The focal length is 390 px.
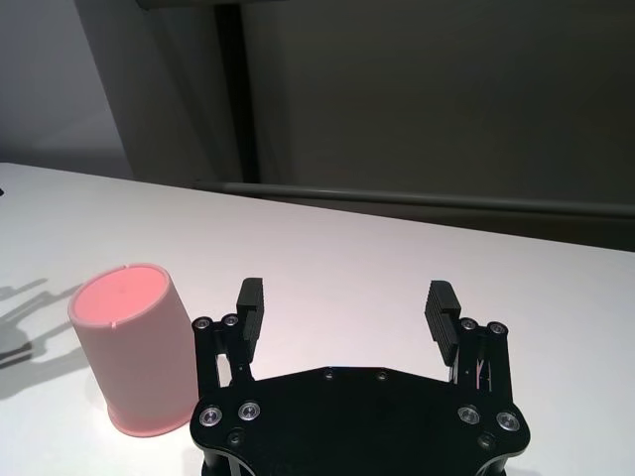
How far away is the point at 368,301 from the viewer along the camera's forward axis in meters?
0.314

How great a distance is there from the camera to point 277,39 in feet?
2.617

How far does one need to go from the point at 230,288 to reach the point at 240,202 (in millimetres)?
161

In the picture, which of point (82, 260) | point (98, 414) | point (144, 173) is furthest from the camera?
point (144, 173)

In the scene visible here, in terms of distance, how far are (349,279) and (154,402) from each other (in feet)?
0.598

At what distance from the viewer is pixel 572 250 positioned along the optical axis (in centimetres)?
35.5

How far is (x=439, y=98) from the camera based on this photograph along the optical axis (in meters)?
0.782

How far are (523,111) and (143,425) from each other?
81.8 cm

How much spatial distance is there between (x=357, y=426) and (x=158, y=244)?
0.352 meters

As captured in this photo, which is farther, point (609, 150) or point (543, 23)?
point (609, 150)

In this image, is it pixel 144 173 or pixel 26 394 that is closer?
pixel 26 394

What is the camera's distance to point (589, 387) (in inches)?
9.34

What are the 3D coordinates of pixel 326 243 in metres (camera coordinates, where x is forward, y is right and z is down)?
(0.386, 0.007, 0.001)

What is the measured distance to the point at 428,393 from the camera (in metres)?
0.111

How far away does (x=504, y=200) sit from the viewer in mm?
684

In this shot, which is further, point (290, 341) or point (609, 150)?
point (609, 150)

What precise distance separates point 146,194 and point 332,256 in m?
0.282

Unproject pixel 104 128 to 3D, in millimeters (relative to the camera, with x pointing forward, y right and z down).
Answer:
(589, -327, -173)

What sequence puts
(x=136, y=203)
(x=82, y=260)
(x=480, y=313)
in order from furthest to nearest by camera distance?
1. (x=136, y=203)
2. (x=82, y=260)
3. (x=480, y=313)

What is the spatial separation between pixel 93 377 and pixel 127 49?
52.5 cm

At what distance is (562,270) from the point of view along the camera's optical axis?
13.12 inches

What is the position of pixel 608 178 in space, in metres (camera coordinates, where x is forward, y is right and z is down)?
(0.789, 0.589, -0.129)

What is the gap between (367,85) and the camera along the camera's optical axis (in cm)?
80.0
